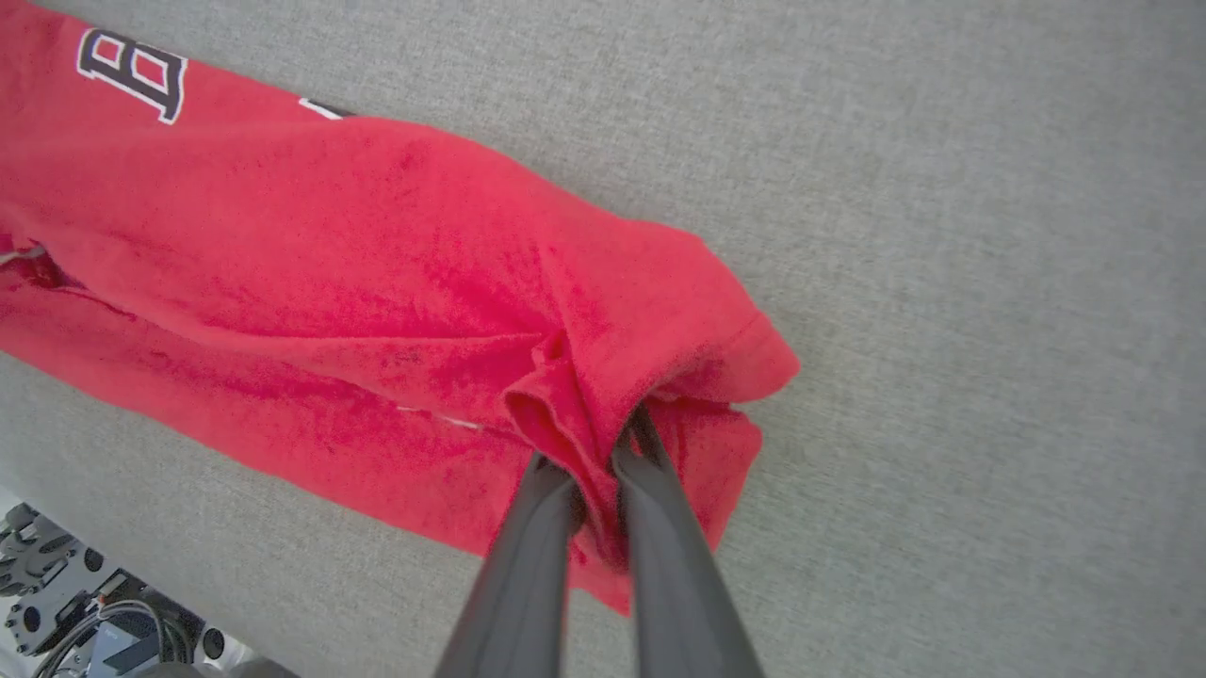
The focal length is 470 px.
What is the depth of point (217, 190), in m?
0.159
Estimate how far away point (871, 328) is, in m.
0.138
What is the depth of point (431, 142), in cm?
14.5
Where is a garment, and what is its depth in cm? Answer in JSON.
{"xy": [320, 285], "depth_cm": 15.4}
